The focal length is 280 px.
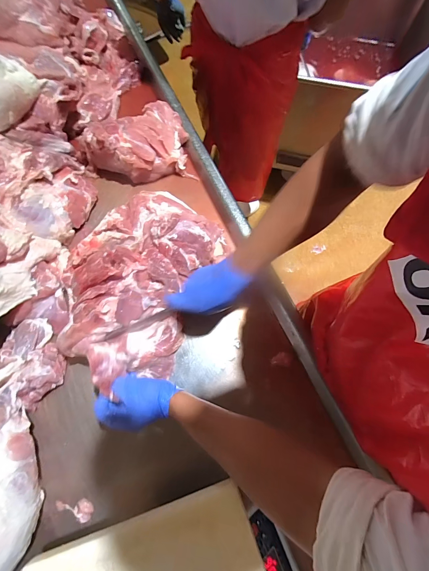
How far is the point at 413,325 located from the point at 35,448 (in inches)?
24.51

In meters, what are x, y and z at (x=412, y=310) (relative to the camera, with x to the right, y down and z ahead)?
(0.170, 0.022, 0.239)

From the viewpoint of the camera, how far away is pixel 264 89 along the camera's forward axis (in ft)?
2.50

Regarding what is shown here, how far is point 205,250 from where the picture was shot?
1.853 feet

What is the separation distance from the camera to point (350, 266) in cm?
138.4

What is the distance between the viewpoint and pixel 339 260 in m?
1.40

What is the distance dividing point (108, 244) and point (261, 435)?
431 millimetres

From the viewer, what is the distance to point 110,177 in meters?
0.69

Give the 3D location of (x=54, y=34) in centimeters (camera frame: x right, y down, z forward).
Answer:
(-36.9, -58.0, 64.2)

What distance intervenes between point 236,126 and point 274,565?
1.04m

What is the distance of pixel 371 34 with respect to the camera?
129.8cm

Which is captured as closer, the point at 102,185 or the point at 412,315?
the point at 412,315

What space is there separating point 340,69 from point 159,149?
3.954ft

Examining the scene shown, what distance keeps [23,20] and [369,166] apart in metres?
0.83

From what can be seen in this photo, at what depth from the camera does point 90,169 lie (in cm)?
68.5

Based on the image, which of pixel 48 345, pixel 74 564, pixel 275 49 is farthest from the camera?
pixel 275 49

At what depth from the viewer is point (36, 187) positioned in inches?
23.72

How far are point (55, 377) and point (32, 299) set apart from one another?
0.550ft

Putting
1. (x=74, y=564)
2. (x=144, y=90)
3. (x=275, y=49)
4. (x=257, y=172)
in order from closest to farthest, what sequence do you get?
(x=74, y=564) → (x=275, y=49) → (x=144, y=90) → (x=257, y=172)

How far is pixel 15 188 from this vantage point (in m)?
0.58

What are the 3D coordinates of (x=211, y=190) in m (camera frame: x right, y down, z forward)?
(-0.008, -0.225, 0.658)

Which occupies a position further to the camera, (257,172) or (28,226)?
(257,172)

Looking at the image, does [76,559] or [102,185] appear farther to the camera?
[102,185]
